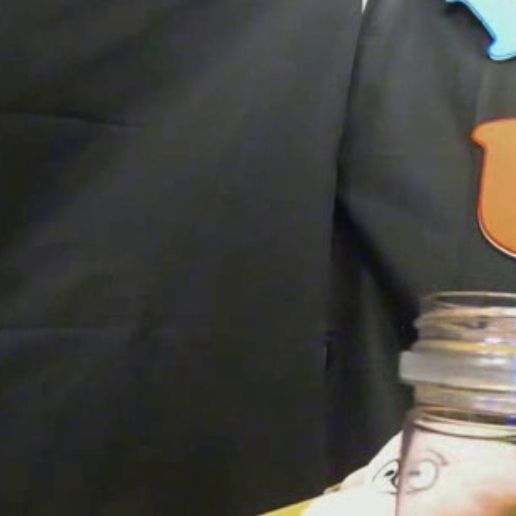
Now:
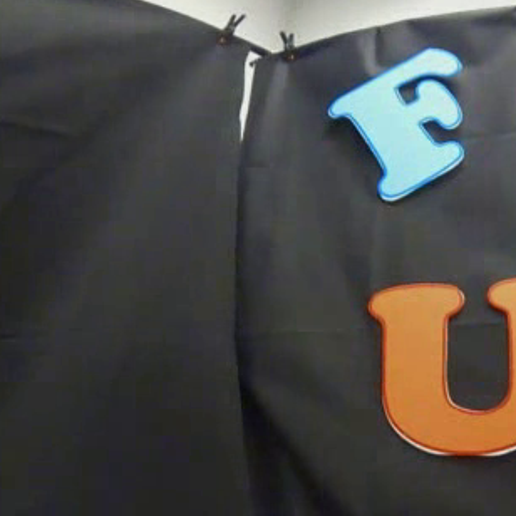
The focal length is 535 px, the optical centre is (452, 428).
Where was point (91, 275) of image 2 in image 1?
[212, 86]
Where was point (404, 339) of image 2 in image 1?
[504, 160]
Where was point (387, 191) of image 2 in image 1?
[496, 53]
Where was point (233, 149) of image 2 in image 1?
[355, 18]
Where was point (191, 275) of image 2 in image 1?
[305, 103]
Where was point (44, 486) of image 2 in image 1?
[118, 257]
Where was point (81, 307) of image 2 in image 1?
[197, 109]
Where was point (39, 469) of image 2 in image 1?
[117, 240]
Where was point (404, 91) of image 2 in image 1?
out of view
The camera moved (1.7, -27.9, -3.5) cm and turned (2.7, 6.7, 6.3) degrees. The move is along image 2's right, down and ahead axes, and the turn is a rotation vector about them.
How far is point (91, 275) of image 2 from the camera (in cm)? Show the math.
Match in image 1: (212, 86)
Lens distortion: too large to triangulate
Estimated depth ≈ 62.4 cm
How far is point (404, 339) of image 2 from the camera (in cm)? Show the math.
Match in image 1: (504, 160)
Lens distortion: too large to triangulate
Estimated depth ≈ 78.8 cm
